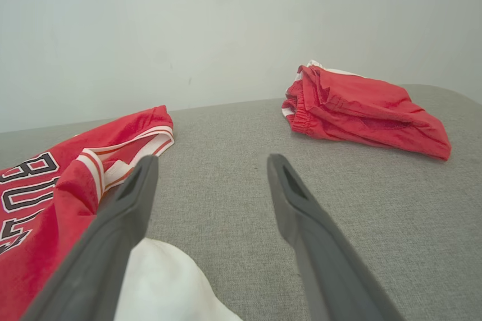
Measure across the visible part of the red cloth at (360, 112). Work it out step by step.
True span ≈ 18.0 cm
Edge pixels: (287, 92), (447, 137)
Span in the image = sqrt((447 - 287)^2 + (137 - 92)^2) = 166 px
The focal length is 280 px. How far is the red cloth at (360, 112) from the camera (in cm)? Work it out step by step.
Distance from the camera = focal length * true span / span in the image = 280 * 18.0 / 166 = 30.4 cm
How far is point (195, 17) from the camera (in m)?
0.534
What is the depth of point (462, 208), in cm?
21.2
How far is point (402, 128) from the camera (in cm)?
26.7
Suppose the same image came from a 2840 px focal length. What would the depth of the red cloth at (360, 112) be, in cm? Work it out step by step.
Distance from the camera = focal length * true span / span in the image = 2840 * 18.0 / 166 = 308.0 cm
